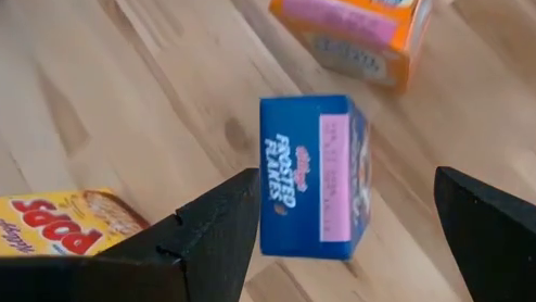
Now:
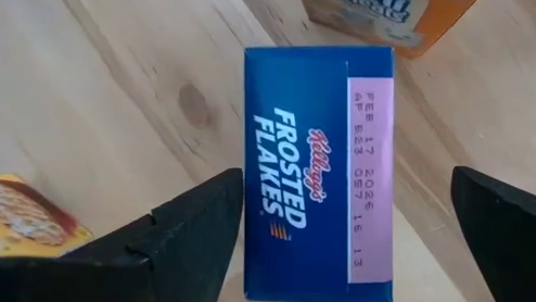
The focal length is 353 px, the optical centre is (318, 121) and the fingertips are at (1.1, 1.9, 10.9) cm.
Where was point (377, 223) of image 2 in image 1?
[338, 204]
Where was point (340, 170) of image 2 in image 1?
[315, 171]
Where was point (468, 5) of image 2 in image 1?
[407, 63]
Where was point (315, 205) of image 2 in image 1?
[300, 193]
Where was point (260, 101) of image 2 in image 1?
[268, 130]
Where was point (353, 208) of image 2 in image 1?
[324, 194]
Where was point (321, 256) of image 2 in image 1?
[305, 225]
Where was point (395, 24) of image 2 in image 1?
[373, 72]
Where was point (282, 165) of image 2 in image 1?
[281, 169]
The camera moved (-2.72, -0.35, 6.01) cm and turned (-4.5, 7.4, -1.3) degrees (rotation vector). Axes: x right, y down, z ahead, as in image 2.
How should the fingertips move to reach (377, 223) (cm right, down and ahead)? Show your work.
In image 1: (338, 204)
Lens distortion: small
Corrected for the turn = (338, 204) rotated by (4.5, -7.4, 1.3) degrees = (291, 175)
Shift in x = 291 - 377 = -86 px
Pixels from centre = 291 - 318 = -27 px
Depth = (focal length × move right - pixels from centre × move ahead) / shift = (353 × (-2.72) - (-27) × 6.01) / (-86) = (-960.16 - (-162.27)) / (-86) = -797.89 / (-86) = 9.3 cm
Right of the camera = (x - centre x) × depth / focal length = (377 - 318) × 9.3 / 353 = 1.6 cm
Down from the camera = (y - centre y) × depth / focal length = (223 - 121) × 9.3 / 353 = 2.7 cm
Offset = (right, down, depth) - fingertips = (1.6, 2.7, 9.3) - (1.1, 1.9, 10.9) = (0.5, 0.8, -1.6) cm
If I closed now, would that point be between the fingertips? yes
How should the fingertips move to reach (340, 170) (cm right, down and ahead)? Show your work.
In image 1: (315, 171)
Lens distortion: small
Corrected for the turn = (315, 171) rotated by (4.5, -7.4, 1.3) degrees = (268, 143)
Shift in x = 268 - 340 = -72 px
Pixels from centre = 268 - 318 = -50 px
Depth = (focal length × move right - pixels from centre × move ahead) / shift = (353 × (-2.72) - (-50) × 6.01) / (-72) = (-960.16 - (-300.5)) / (-72) = -659.66 / (-72) = 9.2 cm
Right of the camera = (x - centre x) × depth / focal length = (340 - 318) × 9.2 / 353 = 0.6 cm
Down from the camera = (y - centre y) × depth / focal length = (170 - 121) × 9.2 / 353 = 1.3 cm
Offset = (right, down, depth) - fingertips = (0.6, 1.3, 9.2) - (1.1, 1.9, 10.9) = (-0.5, -0.6, -1.7) cm
If I closed now, would that point be between the fingertips? maybe
